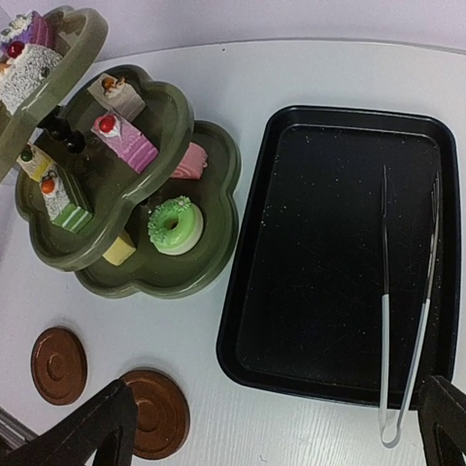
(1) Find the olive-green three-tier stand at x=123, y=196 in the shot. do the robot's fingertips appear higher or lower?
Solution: lower
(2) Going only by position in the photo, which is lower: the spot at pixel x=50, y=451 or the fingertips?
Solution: the spot at pixel x=50, y=451
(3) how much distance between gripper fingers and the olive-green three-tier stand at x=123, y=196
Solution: about 8.9in
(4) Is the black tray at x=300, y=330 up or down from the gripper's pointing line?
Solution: down
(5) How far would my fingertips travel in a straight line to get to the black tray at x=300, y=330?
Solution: about 10.0in
